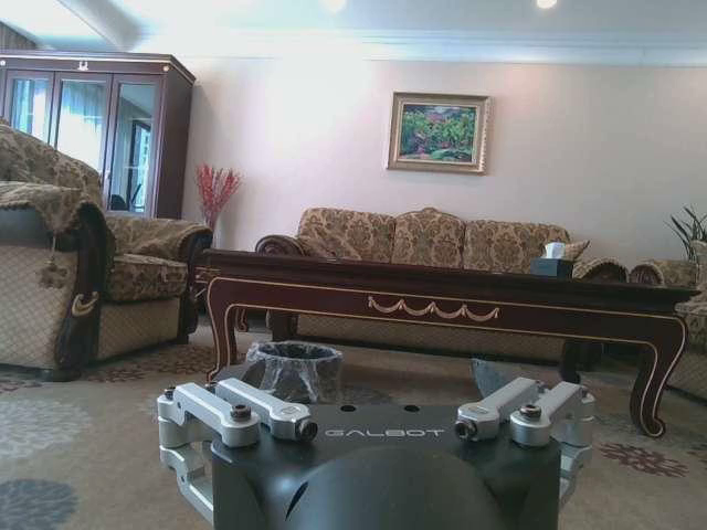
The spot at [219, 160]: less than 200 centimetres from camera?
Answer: No.
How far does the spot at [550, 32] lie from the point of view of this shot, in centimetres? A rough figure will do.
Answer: Its depth is about 345 centimetres.
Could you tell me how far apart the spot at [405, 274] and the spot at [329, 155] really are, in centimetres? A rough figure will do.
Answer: Just about 242 centimetres.
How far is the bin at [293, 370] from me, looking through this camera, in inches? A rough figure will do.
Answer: Its depth is about 39 inches.
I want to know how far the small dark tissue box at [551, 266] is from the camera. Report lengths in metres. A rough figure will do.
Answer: 1.79 metres or so.
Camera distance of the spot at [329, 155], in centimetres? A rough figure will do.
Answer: It's 370 centimetres away.
